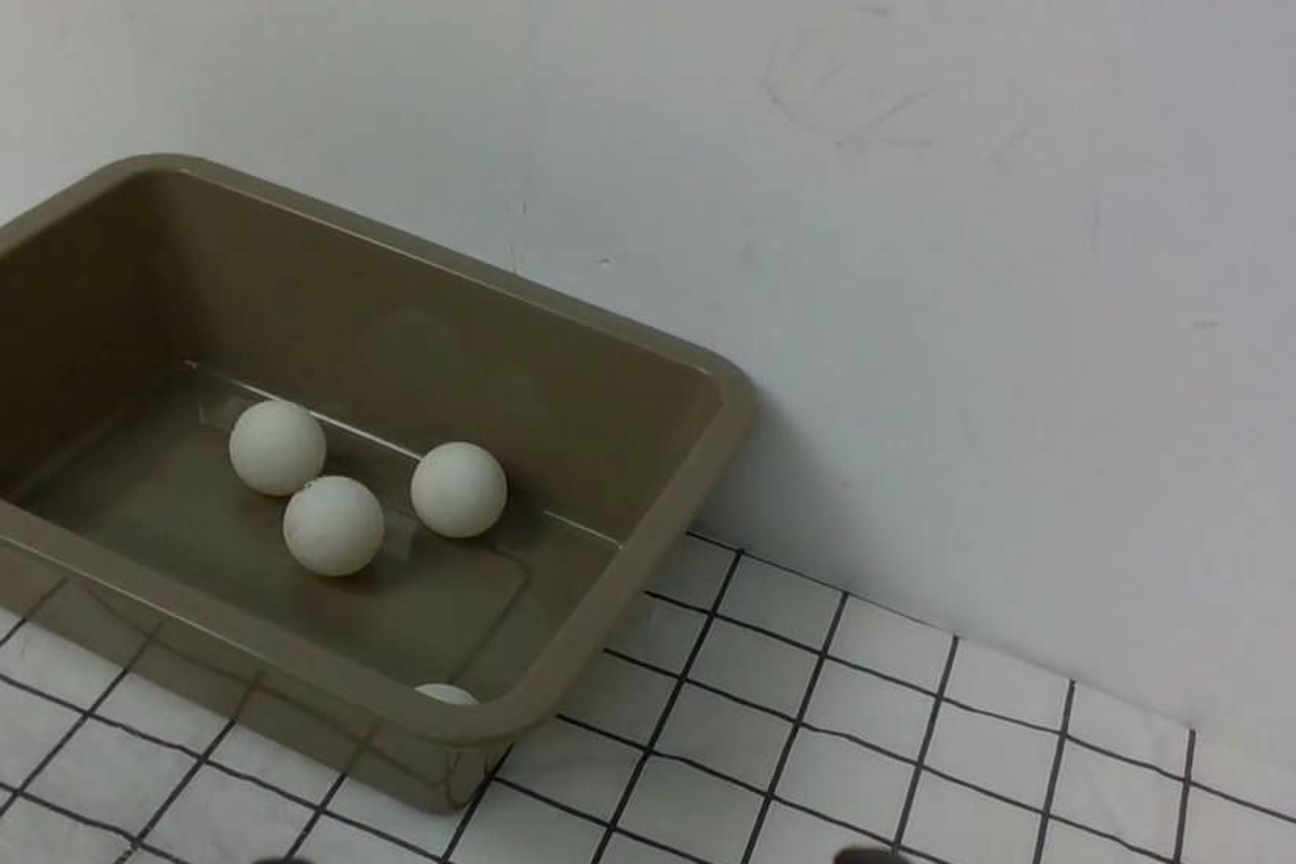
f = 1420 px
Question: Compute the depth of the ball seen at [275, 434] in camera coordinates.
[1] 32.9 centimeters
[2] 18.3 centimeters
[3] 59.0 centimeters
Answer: 3

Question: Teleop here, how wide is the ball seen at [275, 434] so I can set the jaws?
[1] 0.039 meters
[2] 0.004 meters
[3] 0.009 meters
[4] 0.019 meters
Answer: 1

